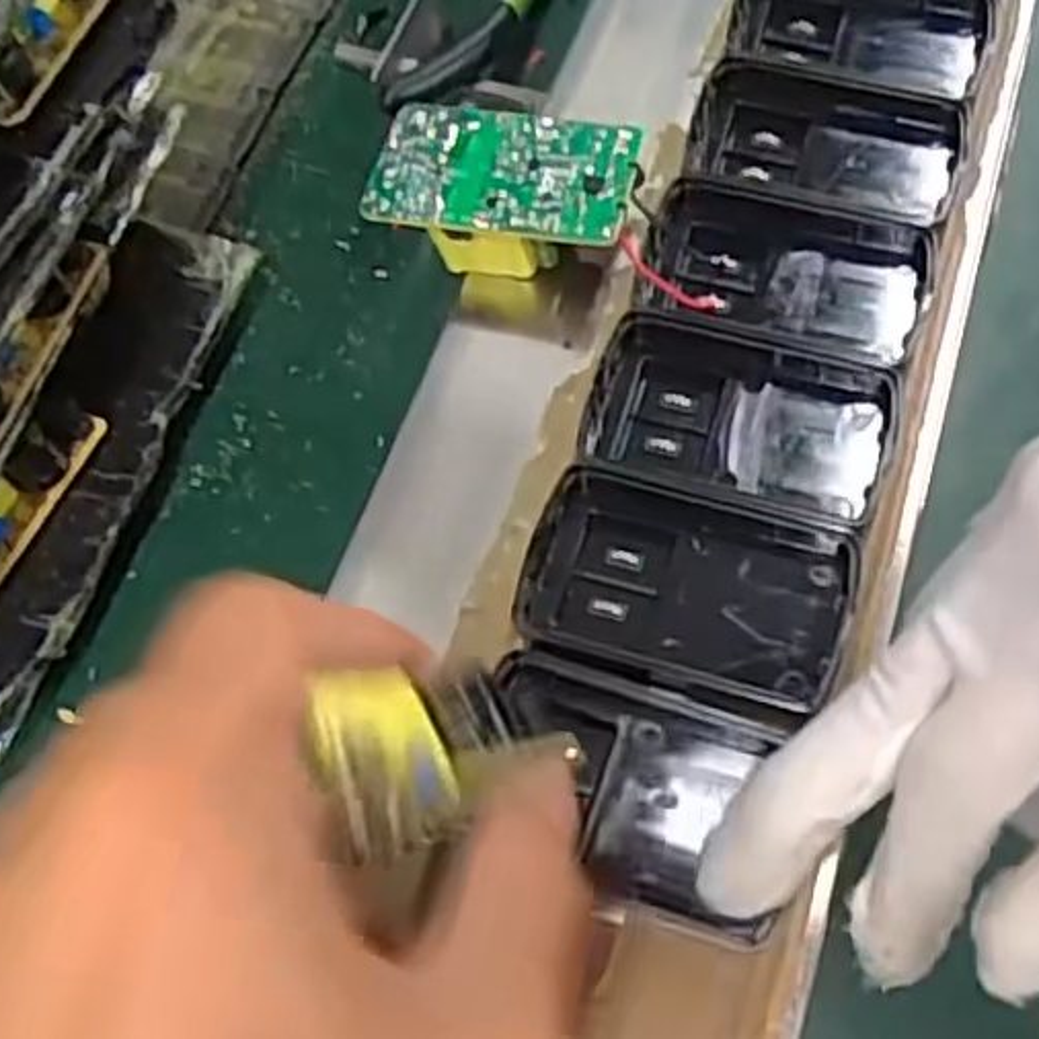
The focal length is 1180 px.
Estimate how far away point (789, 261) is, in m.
0.289
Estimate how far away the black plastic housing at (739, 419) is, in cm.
27.9
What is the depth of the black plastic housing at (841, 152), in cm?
31.4
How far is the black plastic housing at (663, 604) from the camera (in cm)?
26.0
